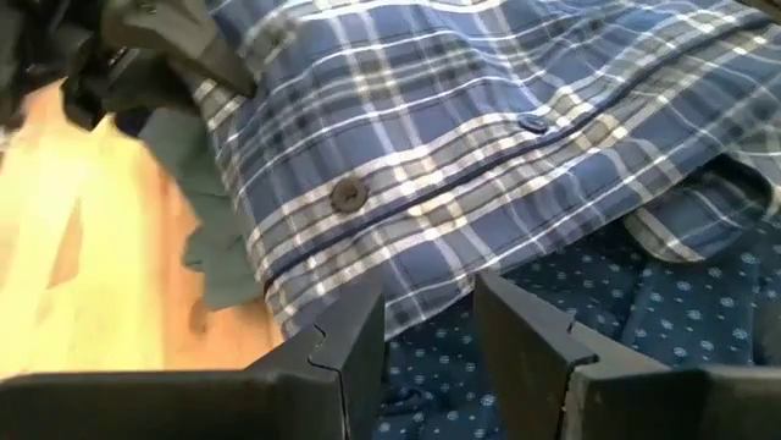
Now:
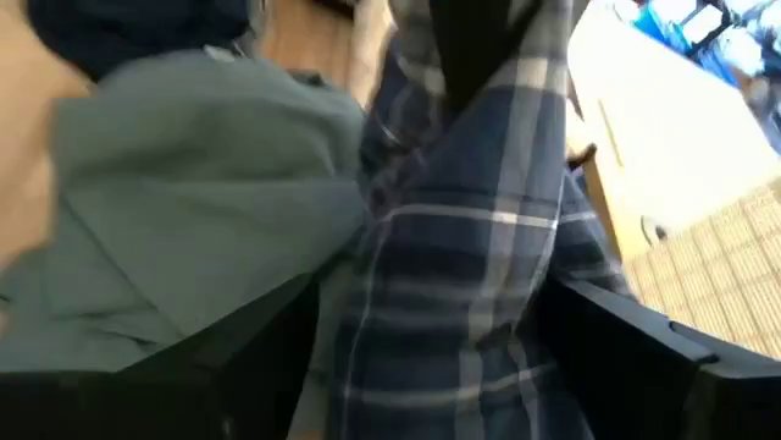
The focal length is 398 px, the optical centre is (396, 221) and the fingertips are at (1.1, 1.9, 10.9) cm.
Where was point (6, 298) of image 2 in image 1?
[198, 262]
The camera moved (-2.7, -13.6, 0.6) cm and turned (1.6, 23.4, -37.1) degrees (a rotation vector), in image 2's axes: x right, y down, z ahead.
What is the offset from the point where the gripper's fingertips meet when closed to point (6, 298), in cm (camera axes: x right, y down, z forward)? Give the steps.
Same point in image 1: (198, 262)
Lens distortion: small
With the camera's turn undone = (198, 262) rotated by (-1.6, -23.4, 37.1) degrees = (-41, 50)
Shift in y = 50 - 298 = -248 px
Pixels from centre = 50 - 221 = -171 px
Depth = (focal length · move down - pixels from centre · move ahead) / shift = (398 · (-13.6) - (-171) · 0.6) / (-248) = (-5412.8 - (-102.6)) / (-248) = -5310.2 / (-248) = 21.4 cm
Right of the camera ≈ -21.2 cm
Down from the camera ≈ 4.2 cm
Offset = (right, down, depth) - fingertips = (-21.2, 4.2, 21.4) - (1.1, 1.9, 10.9) = (-22.3, 2.3, 10.5) cm
Would the fingertips close on that exact spot? no
